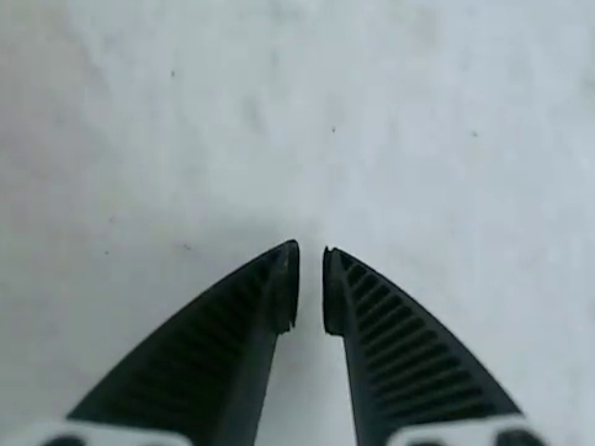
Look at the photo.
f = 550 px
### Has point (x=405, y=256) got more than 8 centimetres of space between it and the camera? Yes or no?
yes

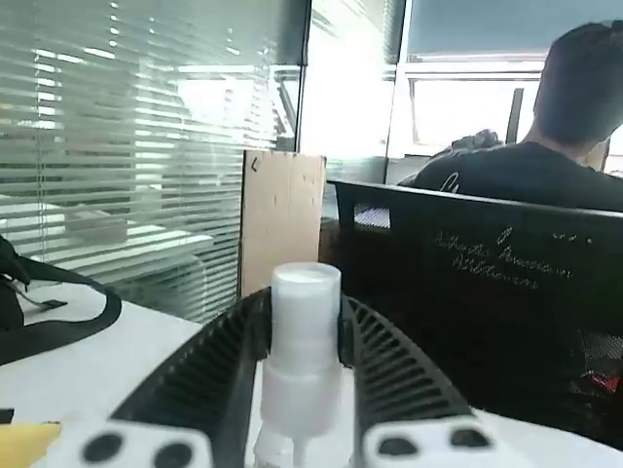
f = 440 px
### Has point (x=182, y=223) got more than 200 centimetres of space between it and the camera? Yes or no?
no

